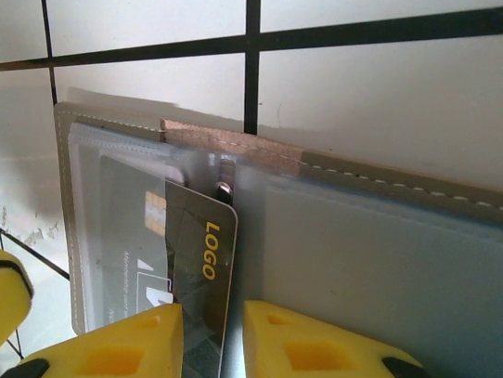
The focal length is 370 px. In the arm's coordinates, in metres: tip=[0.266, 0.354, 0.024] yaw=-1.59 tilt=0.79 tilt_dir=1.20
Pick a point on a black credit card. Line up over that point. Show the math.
Black credit card: at (167, 237)
Going straight down, the gripper lands at: (216, 319)
Gap right in the picture: about -0.016 m
Gap up in the picture: about 0.019 m
Picture right, in the arm's axes = (cos(yaw), sin(yaw)) = (cos(-1.59), sin(-1.59)) = (-0.019, -1.000)
Picture up, in the arm's axes = (-sin(yaw), cos(yaw)) = (1.000, -0.019)
Move = gap right * picture right + gap up * picture up = -0.016 * (-0.019, -1.000) + 0.019 * (1.000, -0.019) = (0.019, 0.016) m
New position = tip + move = (0.266, 0.354) + (0.019, 0.016) = (0.285, 0.370) m
Distance to move = sqrt(0.019^2 + 0.016^2) = 0.025 m
Lined up already (within 0.02 m)? 0.025 >= 0.02, so no
